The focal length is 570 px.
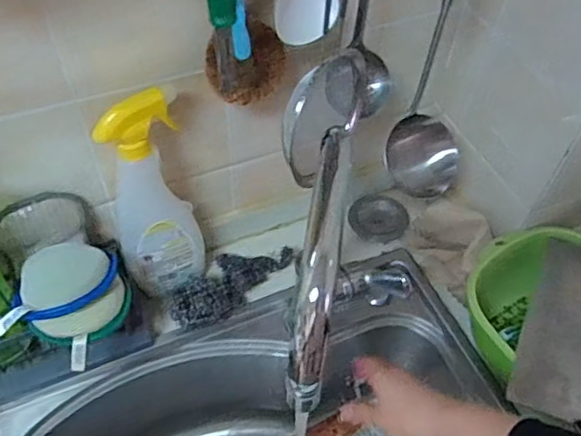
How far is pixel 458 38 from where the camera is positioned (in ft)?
2.21

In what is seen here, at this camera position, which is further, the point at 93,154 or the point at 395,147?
the point at 395,147

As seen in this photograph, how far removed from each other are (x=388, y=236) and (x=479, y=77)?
9.58 inches

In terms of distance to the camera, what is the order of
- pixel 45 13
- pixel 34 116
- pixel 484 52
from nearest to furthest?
1. pixel 45 13
2. pixel 34 116
3. pixel 484 52

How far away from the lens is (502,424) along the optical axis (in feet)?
1.42

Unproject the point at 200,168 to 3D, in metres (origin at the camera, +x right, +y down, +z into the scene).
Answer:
(-0.107, -0.059, 0.678)

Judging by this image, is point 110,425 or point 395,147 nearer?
point 395,147

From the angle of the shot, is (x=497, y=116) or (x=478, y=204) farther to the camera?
(x=478, y=204)

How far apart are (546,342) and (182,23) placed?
47.7cm

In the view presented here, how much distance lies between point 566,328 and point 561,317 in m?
0.01

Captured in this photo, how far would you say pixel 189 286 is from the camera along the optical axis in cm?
67.7

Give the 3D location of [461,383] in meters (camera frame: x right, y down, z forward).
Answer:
(0.208, 0.201, 0.692)

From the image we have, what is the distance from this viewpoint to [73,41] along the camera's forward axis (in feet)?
1.61

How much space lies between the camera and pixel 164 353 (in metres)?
0.68

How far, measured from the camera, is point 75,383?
65.4 cm

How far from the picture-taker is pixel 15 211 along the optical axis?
581 millimetres

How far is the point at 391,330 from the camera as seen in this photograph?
2.520ft

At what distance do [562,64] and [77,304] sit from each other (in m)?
0.54

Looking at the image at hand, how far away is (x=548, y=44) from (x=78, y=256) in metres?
0.53

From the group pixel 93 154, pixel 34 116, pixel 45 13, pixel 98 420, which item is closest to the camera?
pixel 45 13

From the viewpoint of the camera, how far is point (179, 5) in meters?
0.50

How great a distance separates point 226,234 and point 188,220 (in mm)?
104

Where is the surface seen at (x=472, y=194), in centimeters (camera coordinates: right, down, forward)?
(23.8, -3.0, 74.5)
